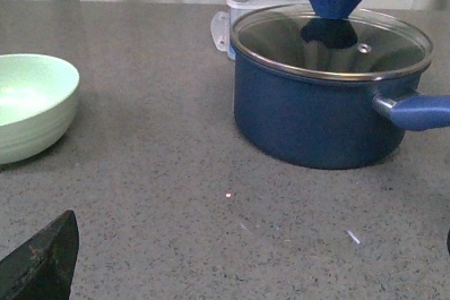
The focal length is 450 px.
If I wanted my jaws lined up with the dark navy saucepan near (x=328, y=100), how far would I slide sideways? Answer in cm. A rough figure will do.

The lateral move that lines the hand up with the dark navy saucepan near (x=328, y=100) is 7 centimeters to the right.

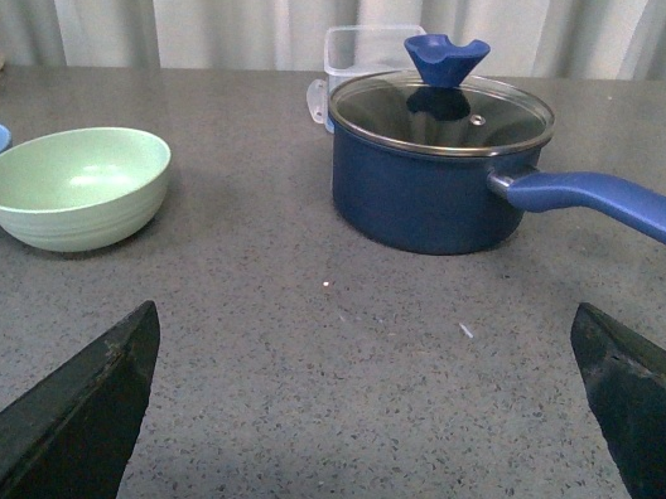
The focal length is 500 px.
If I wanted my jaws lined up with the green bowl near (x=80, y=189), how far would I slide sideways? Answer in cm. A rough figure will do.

The lateral move that lines the hand up with the green bowl near (x=80, y=189) is 21 centimeters to the left.

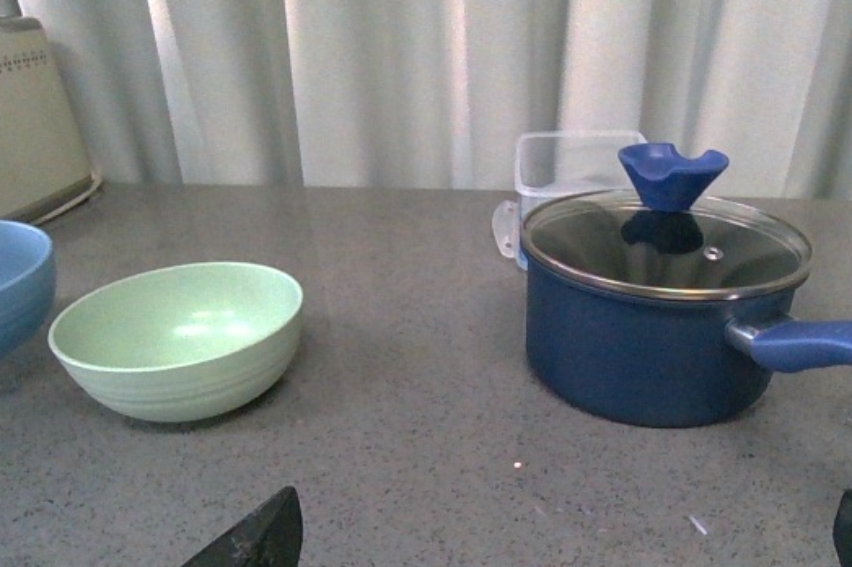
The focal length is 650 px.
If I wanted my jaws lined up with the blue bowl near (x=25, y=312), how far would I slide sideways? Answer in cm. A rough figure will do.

The lateral move that lines the hand up with the blue bowl near (x=25, y=312) is 28 centimeters to the left.

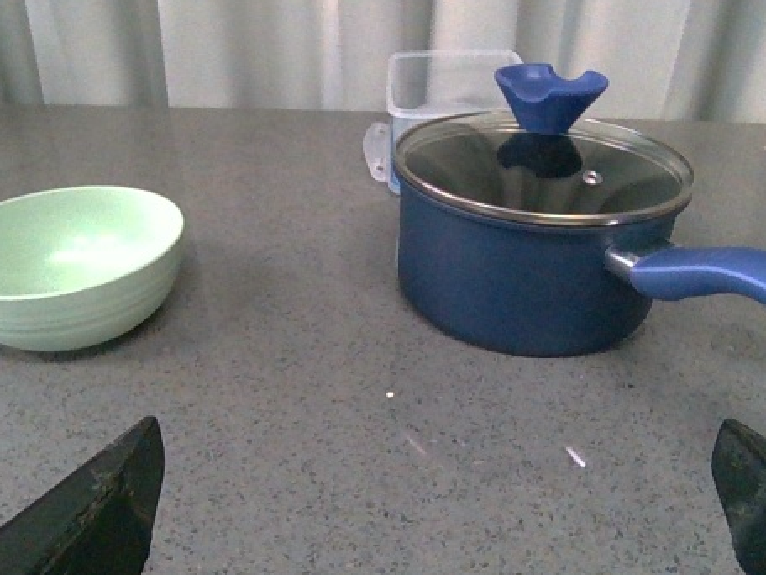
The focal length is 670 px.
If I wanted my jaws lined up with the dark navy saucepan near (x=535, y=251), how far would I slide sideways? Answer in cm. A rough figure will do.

The lateral move that lines the hand up with the dark navy saucepan near (x=535, y=251) is 7 centimeters to the right.

